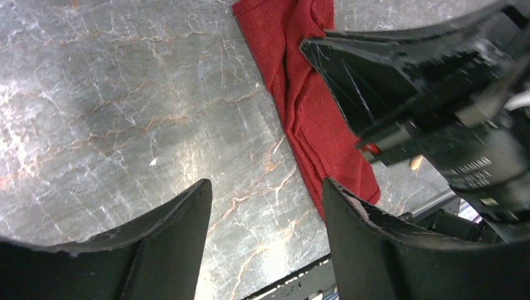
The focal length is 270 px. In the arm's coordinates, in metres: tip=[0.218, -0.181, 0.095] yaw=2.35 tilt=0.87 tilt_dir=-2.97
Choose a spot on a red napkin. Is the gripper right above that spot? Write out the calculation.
Red napkin: pixel (279, 22)
Spot straight below the gripper: (205, 156)
Error right in the picture ≈ 0.057 m
Error up in the picture ≈ 0.105 m
Picture right, in the arm's axes = (cos(yaw), sin(yaw)) = (cos(2.35), sin(2.35)) = (-0.703, 0.711)
Picture up, in the arm's axes = (-sin(yaw), cos(yaw)) = (-0.711, -0.703)
Move = error right × picture right + error up × picture up = 0.057 × (-0.703, 0.711) + 0.105 × (-0.711, -0.703) = (-0.115, -0.033) m
New position = tip + move = (0.218, -0.181) + (-0.115, -0.033) = (0.103, -0.214) m
Length of the move = √((-0.115)² + (-0.033)²) = 0.120 m
Lined up (within 0.02 m)? 0.120 ≥ 0.02, so no
